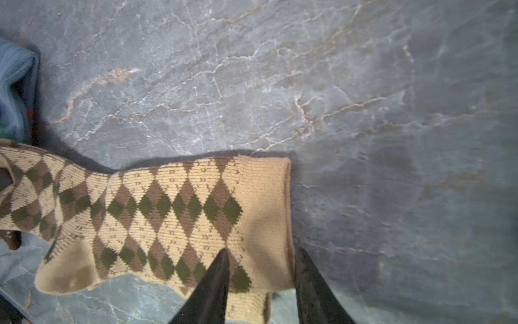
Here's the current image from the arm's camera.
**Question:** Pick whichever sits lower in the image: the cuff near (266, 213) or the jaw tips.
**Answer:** the jaw tips

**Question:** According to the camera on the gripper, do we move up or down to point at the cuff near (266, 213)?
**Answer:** up

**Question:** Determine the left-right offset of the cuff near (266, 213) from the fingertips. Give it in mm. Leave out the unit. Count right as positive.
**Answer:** 3

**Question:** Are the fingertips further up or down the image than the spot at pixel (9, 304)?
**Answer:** up

